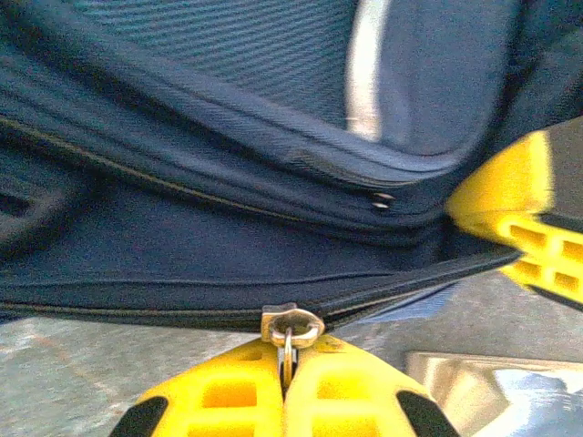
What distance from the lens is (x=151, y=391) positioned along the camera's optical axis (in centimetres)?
6.6

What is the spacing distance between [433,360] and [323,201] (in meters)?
0.090

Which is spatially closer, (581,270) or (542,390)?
(581,270)

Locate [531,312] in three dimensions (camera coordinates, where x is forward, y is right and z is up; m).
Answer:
(0.200, 0.138, -0.053)

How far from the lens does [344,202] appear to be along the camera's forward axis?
133 mm

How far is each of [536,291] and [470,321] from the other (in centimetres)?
6.1

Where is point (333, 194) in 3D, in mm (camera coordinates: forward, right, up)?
(133, 17, 9)

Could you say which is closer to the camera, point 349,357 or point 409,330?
point 349,357

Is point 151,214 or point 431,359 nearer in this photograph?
point 151,214

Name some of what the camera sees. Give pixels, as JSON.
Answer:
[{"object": "bag", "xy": [227, 182]}]

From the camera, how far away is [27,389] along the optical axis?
0.369 feet

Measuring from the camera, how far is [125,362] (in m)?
0.124

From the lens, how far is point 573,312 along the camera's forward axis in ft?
0.698

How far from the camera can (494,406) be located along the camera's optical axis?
0.438ft

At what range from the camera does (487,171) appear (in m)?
0.127

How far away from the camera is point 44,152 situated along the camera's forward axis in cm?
10.5

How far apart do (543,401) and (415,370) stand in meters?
0.074

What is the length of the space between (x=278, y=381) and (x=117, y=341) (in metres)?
0.082
